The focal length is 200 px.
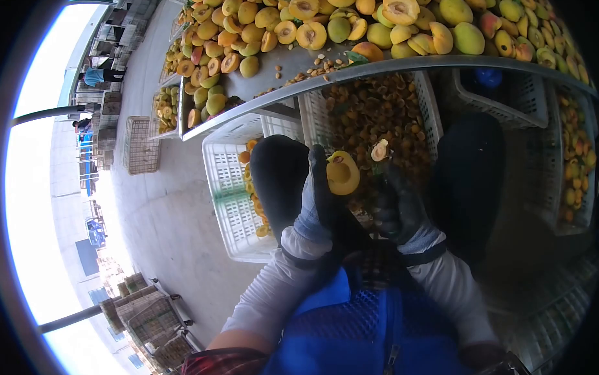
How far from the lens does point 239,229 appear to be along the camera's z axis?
0.852m

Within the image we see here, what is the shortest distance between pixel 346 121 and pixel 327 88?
0.148 meters

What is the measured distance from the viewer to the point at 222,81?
50.9cm

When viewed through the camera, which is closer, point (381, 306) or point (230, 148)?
point (381, 306)

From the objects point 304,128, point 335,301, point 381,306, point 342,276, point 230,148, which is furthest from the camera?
point 230,148

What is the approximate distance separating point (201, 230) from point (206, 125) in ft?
3.548

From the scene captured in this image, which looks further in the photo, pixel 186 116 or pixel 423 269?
pixel 186 116

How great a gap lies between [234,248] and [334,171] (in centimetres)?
68.8

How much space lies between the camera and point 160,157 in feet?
5.346

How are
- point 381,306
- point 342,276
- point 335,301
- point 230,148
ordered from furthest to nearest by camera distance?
1. point 230,148
2. point 342,276
3. point 335,301
4. point 381,306

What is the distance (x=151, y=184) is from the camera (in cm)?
187.5

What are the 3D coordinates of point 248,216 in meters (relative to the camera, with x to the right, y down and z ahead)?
(-0.247, 0.139, 0.929)

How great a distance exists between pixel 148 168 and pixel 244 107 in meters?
1.850

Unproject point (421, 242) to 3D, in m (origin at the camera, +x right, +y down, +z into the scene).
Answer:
(0.171, 0.078, 0.234)

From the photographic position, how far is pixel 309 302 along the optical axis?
0.278m

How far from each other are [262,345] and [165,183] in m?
1.917

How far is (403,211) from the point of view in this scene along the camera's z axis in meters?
0.252

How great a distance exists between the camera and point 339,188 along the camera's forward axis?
0.287 metres

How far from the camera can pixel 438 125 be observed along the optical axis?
1.225 ft

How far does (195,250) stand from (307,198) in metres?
1.526

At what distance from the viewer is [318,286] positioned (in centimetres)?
29.7

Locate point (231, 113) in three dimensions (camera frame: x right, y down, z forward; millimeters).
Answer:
(-163, -175, 432)

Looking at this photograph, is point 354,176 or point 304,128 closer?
point 354,176
